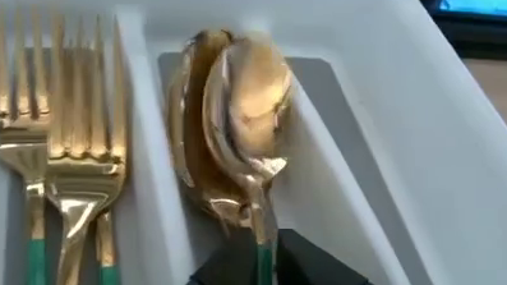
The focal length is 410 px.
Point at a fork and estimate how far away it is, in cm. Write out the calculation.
Position in the image: (87, 152)
Endpoints: (47, 168), (125, 168)
Apparent size = 125 − 47 = 78 px
True size ≈ 2.3 cm
Distance = focal length × true size / apparent size = 410 × 2.3 / 78 = 12.1 cm
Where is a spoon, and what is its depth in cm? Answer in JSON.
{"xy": [249, 84], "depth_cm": 13.6}
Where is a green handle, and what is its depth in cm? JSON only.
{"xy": [110, 275], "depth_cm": 11.8}
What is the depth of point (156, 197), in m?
0.117
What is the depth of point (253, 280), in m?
0.080
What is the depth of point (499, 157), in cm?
14.9
